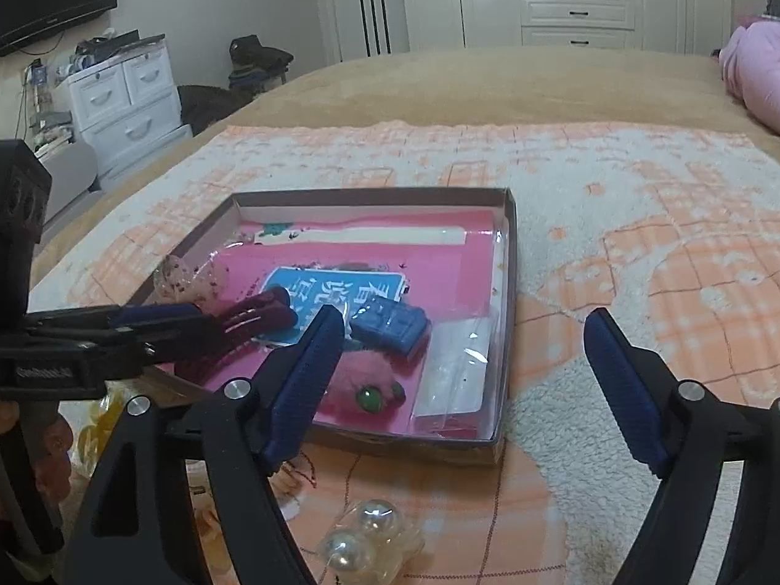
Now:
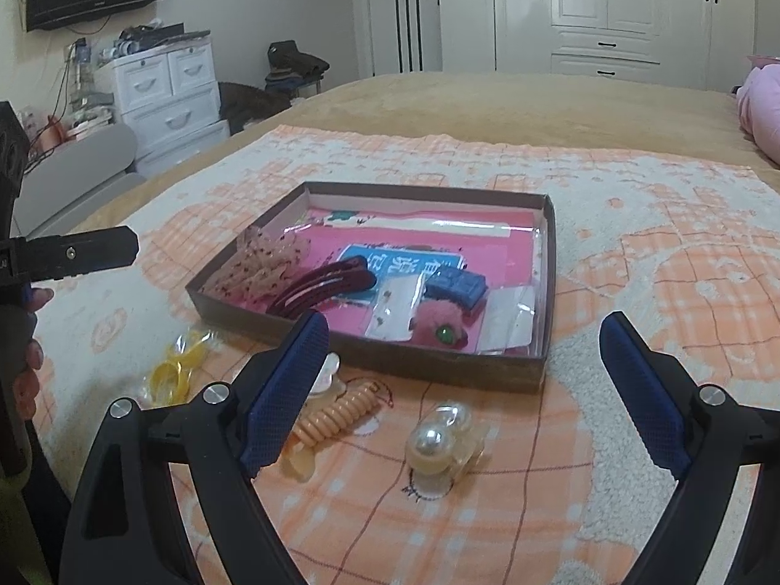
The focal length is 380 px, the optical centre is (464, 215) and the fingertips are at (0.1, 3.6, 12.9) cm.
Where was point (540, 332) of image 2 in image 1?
[496, 385]
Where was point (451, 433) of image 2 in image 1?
[372, 543]
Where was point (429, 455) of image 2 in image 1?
[345, 569]
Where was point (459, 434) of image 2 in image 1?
[382, 543]
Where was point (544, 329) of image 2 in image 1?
[502, 379]
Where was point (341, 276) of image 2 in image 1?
[258, 315]
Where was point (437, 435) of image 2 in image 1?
[351, 547]
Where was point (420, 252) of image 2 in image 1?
[355, 272]
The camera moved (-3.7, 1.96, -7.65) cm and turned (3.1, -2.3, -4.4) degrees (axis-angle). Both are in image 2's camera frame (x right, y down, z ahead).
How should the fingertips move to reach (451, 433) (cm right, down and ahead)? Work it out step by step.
In image 1: (372, 543)
Lens distortion: too large to triangulate
Estimated depth ≈ 17.6 cm
Right of the camera ≈ -0.7 cm
Down from the camera ≈ 11.4 cm
Offset = (right, down, depth) - fingertips = (-0.7, 11.4, 17.6) - (0.1, 3.6, 12.9) = (-0.8, 7.8, 4.7) cm
Between the fingers? no
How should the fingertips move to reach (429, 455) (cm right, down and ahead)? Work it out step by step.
In image 1: (345, 569)
Lens distortion: too large to triangulate
Estimated depth ≈ 16.6 cm
Right of the camera ≈ -1.8 cm
Down from the camera ≈ 12.3 cm
Offset = (right, down, depth) - fingertips = (-1.8, 12.3, 16.6) - (0.1, 3.6, 12.9) = (-1.9, 8.7, 3.7) cm
Between the fingers? no
